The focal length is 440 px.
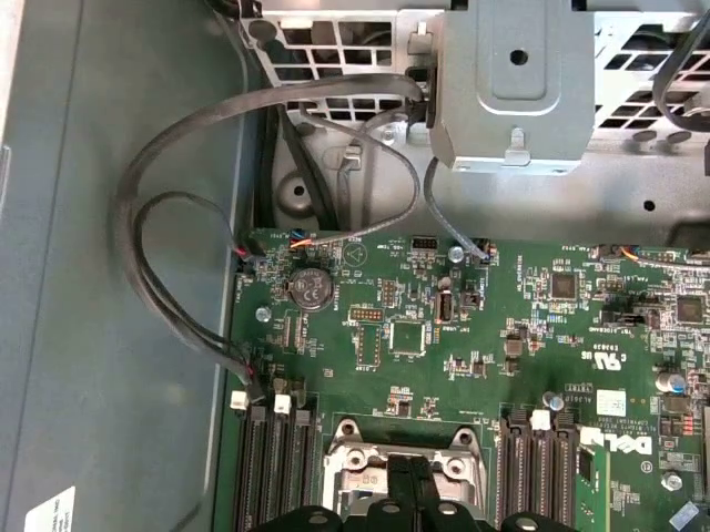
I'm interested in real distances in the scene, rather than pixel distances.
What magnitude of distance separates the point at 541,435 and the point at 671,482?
2.48 inches

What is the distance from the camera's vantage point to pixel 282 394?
0.679ft

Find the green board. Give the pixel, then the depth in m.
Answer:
[444,355], 0.207 m

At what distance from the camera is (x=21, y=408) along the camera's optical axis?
0.327ft

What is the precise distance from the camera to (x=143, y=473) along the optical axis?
0.157 m

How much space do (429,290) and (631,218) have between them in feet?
0.369

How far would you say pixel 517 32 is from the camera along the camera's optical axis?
0.140m

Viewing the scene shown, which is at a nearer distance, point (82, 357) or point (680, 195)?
point (82, 357)

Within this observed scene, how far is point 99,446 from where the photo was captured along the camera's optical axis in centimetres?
13.0

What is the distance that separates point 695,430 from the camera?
0.197 metres

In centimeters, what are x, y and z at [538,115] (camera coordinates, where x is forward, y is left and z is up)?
(13.7, -5.8, 4.9)

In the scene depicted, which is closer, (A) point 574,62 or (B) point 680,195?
(A) point 574,62

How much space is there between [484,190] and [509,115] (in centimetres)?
9.5

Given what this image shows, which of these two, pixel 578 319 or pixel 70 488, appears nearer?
pixel 70 488

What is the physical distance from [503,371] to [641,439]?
6.9 centimetres

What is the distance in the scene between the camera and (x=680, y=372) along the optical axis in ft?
0.652

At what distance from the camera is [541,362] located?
204mm

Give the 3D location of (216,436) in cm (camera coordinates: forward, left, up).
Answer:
(21.4, 6.7, -8.0)
